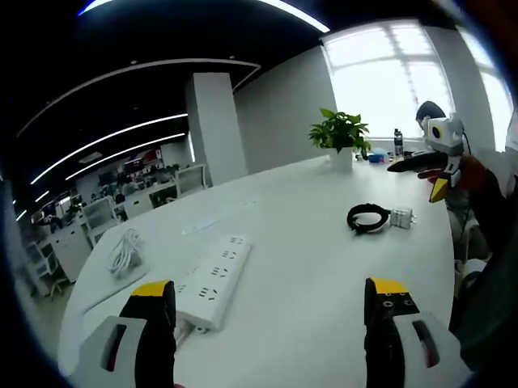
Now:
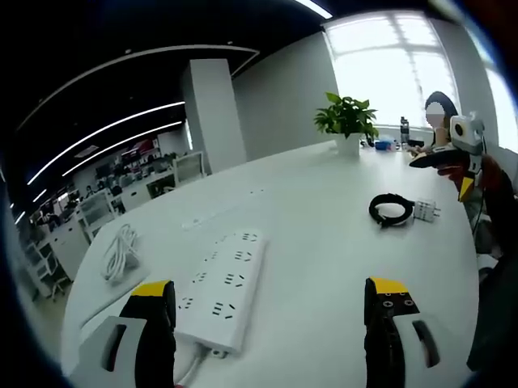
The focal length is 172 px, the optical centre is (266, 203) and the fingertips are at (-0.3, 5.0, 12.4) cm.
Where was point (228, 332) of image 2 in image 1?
[210, 310]
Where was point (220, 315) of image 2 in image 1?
[205, 297]
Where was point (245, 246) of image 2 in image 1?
[232, 247]
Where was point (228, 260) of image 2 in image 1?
[216, 257]
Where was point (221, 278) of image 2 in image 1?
[209, 270]
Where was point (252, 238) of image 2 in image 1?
[239, 241]
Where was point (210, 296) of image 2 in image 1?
[198, 283]
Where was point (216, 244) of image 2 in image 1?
[208, 246]
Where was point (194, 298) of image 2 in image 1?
[186, 285]
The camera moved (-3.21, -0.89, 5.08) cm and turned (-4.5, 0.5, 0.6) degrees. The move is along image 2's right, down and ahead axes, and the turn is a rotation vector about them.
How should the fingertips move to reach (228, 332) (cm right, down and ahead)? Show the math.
In image 1: (210, 310)
Lens distortion: too large to triangulate
Depth ≈ 13.0 cm
Right of the camera ≈ -3.7 cm
Down from the camera ≈ 12.6 cm
From the fingertips = (right, down, depth) - fingertips = (-3.7, 12.6, 13.0) - (-0.3, 5.0, 12.4) = (-3.4, 7.6, 0.6) cm
Between the fingers? no
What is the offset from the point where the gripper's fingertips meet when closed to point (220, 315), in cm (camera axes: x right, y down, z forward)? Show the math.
In image 1: (205, 297)
Lens distortion: too large to triangulate
Depth ≈ 14.6 cm
Right of the camera ≈ -4.8 cm
Down from the camera ≈ 11.6 cm
From the fingertips = (right, down, depth) - fingertips = (-4.8, 11.6, 14.6) - (-0.3, 5.0, 12.4) = (-4.5, 6.6, 2.2) cm
Between the fingers? no
